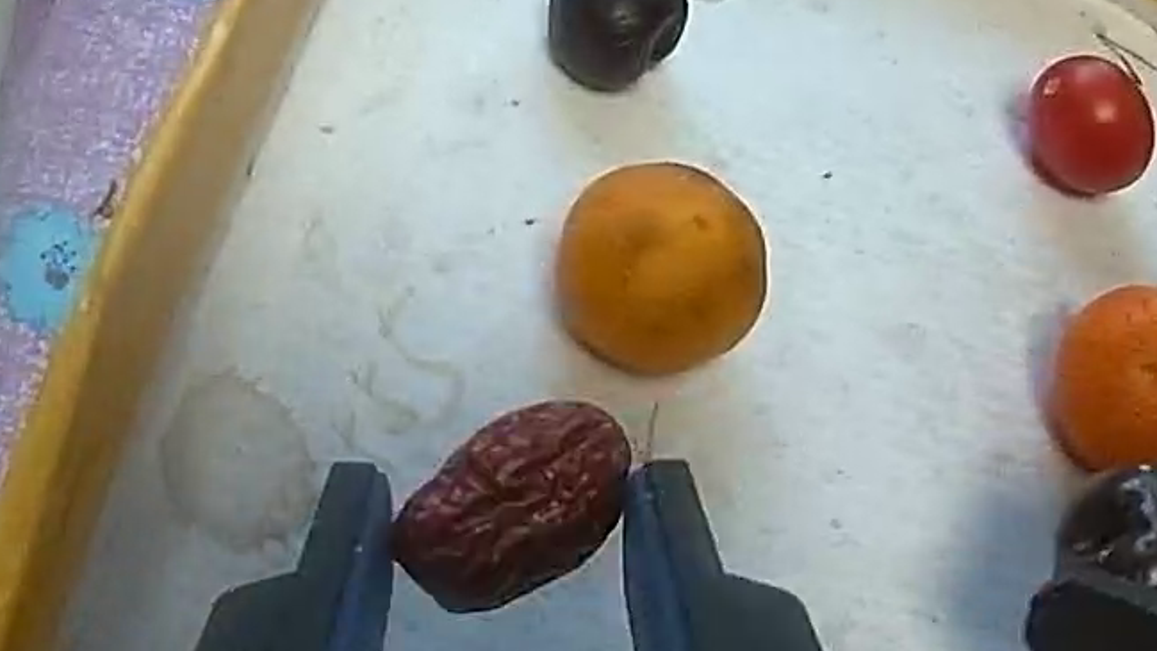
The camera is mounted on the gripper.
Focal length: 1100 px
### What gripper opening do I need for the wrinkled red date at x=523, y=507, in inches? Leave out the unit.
0.8

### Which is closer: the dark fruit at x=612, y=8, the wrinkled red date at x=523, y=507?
wrinkled red date

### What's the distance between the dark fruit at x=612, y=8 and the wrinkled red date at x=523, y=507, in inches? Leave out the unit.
3.9

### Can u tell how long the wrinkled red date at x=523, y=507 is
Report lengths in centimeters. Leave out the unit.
2.9

